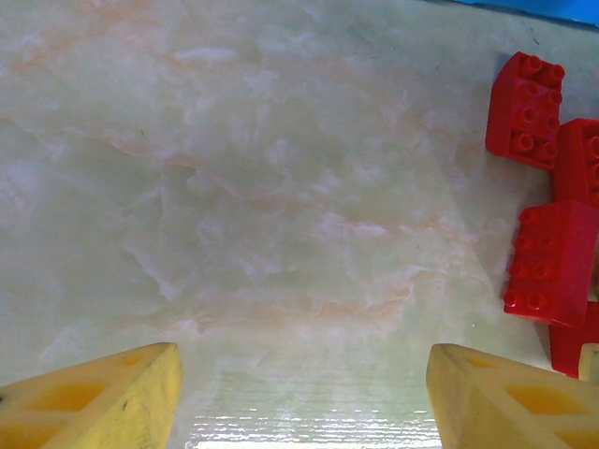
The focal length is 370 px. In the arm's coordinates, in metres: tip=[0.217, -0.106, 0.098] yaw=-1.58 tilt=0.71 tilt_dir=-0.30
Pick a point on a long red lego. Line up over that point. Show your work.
Long red lego: pixel (575, 173)
Spot straight below the gripper: (261, 314)
Offset right in the picture ≈ 0.169 m
Offset up in the picture ≈ 0.079 m
Picture right, in the arm's axes = (cos(yaw), sin(yaw)) = (cos(-1.58), sin(-1.58)) = (-0.009, -1.000)
Picture up, in the arm's axes = (-sin(yaw), cos(yaw)) = (1.000, -0.009)
Move = offset right × picture right + offset up × picture up = 0.169 × (-0.009, -1.000) + 0.079 × (1.000, -0.009) = (0.077, -0.170) m
New position = tip + move = (0.217, -0.106) + (0.077, -0.170) = (0.294, -0.276) m
Distance to move = √(0.077² + (-0.170)²) = 0.187 m
Lined up already (within 0.02 m)? 0.187 ≥ 0.02, so no
